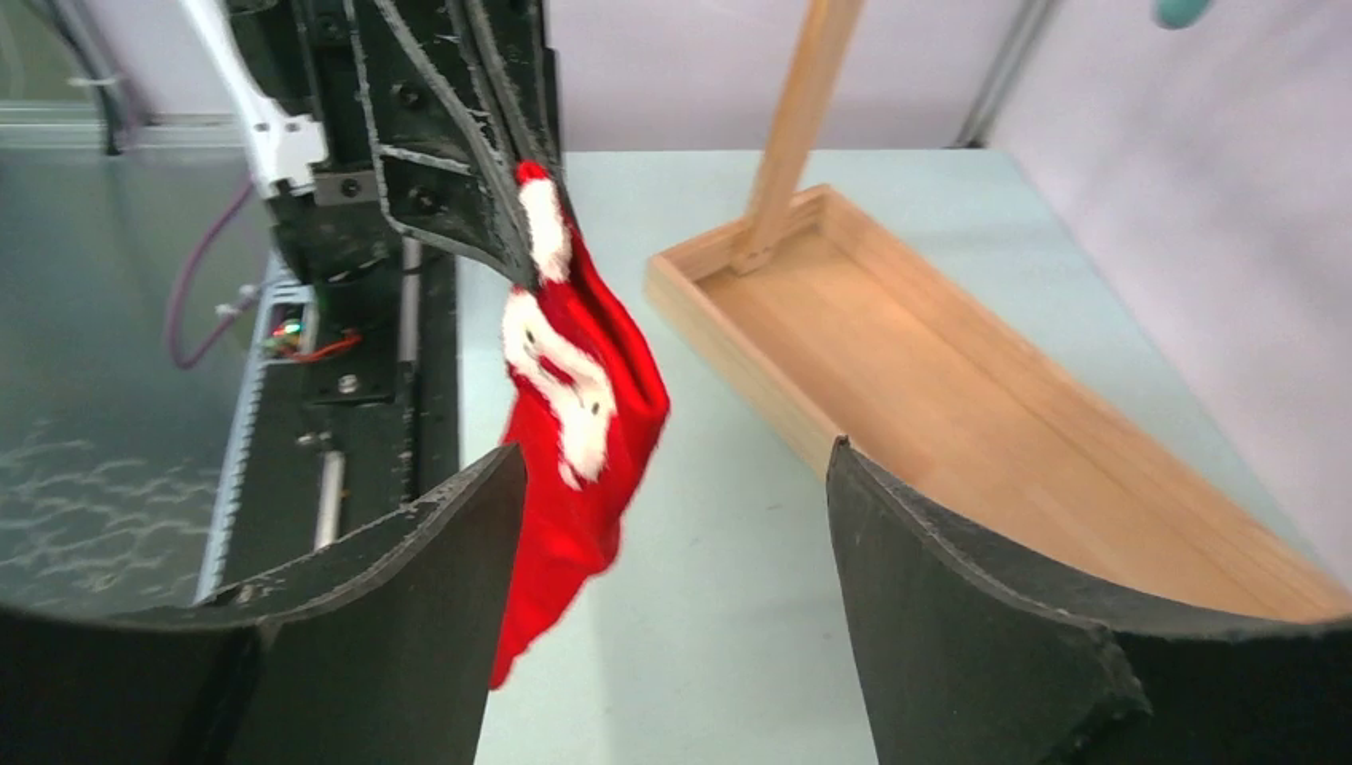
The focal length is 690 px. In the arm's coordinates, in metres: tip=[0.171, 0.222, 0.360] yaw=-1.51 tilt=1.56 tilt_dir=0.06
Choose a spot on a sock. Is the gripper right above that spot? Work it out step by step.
Sock: at (589, 410)
Spot straight below the gripper: (602, 761)
Error right in the image ≈ -0.020 m
Error up in the image ≈ 0.017 m
Image right, in the arm's axes = (cos(yaw), sin(yaw)) = (cos(-1.51), sin(-1.51)) = (0.061, -0.998)
Image up, in the arm's axes = (-sin(yaw), cos(yaw)) = (0.998, 0.061)
Move = error right × image right + error up × image up = -0.020 × (0.061, -0.998) + 0.017 × (0.998, 0.061) = (0.016, 0.021) m
Goal = tip + move = (0.171, 0.222) + (0.016, 0.021) = (0.187, 0.243) m
Distance to move = √(0.016² + 0.021²) = 0.026 m
Lined up (within 0.02 m)? 0.026 ≥ 0.02, so no
